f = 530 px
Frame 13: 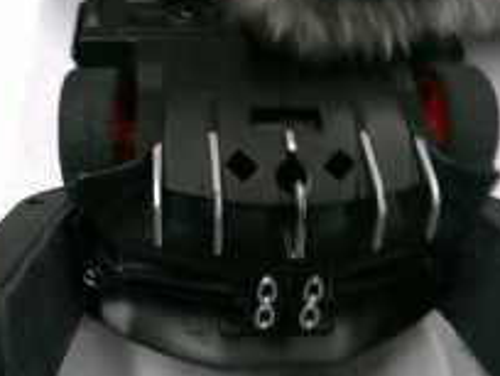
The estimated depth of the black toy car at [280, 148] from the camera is 0.071 m.
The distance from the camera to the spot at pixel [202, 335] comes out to 0.075 m.
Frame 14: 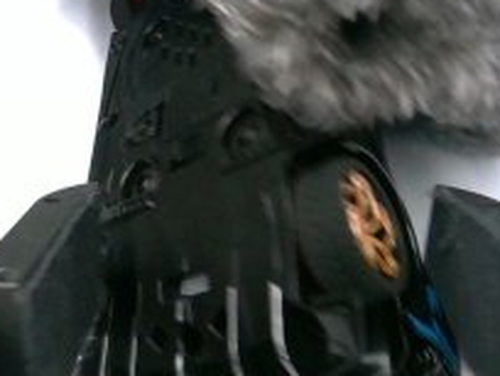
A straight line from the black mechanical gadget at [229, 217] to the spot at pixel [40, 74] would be 0.101 m long.
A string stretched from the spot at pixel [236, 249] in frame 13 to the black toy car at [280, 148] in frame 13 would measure 0.014 m.
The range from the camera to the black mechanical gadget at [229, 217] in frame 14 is 0.100 m.
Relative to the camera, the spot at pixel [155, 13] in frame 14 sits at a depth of 0.125 m.
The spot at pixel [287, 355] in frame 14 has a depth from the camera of 0.089 m.
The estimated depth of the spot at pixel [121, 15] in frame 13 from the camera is 0.083 m.
